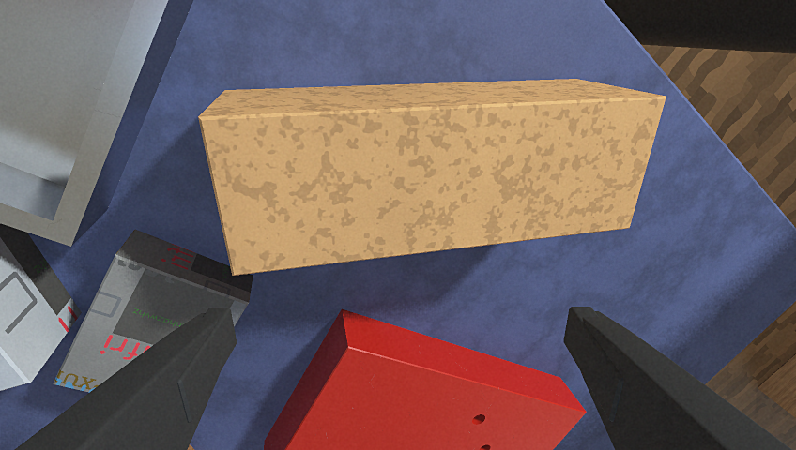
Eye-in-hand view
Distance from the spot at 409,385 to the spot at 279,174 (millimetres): 134 mm
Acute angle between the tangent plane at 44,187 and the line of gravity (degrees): 0°
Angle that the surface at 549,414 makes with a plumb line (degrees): 90°
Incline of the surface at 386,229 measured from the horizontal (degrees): 0°
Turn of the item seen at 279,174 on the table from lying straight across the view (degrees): 0°
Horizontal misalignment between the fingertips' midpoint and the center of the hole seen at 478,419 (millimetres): 146 mm
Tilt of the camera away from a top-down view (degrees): 29°
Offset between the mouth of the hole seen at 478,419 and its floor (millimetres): 5 mm
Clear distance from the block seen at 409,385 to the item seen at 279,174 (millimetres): 59 mm
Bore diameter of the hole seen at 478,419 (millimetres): 8 mm
